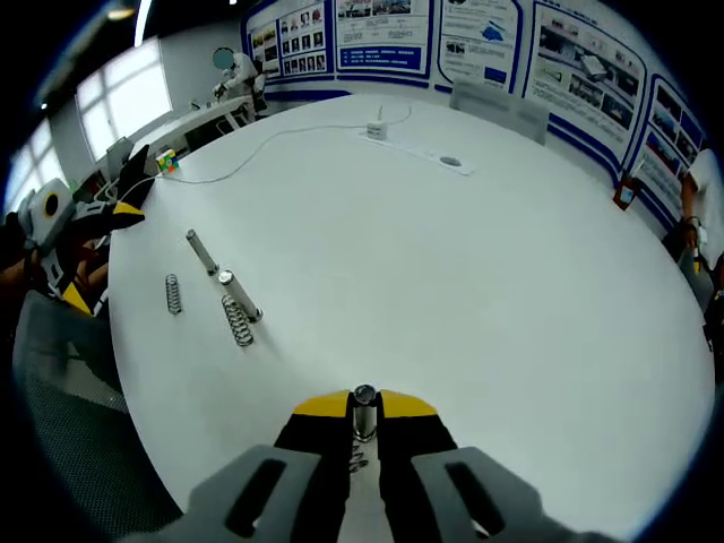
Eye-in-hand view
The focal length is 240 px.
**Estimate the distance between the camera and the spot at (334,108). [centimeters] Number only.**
66.3

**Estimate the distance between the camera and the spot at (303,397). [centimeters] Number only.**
15.5

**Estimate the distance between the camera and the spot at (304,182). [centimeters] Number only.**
33.0

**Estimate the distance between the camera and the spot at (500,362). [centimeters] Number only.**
16.7

